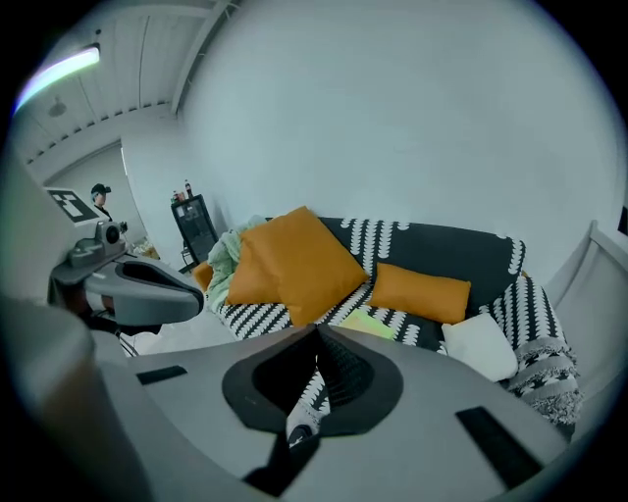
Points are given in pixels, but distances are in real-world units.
(1) If I drew a straight line from pixel (401, 164) to pixel (386, 138), how long would it be? Roughly is fine.
Solution: Around 12 cm.
(2) In this picture, how far from the camera is pixel (430, 137)? Roughly is fine.
Solution: Around 38 cm.
(3) Tell me how far it is between pixel (204, 181) and pixel (430, 137). Roughly is fine.
Solution: Around 236 cm.
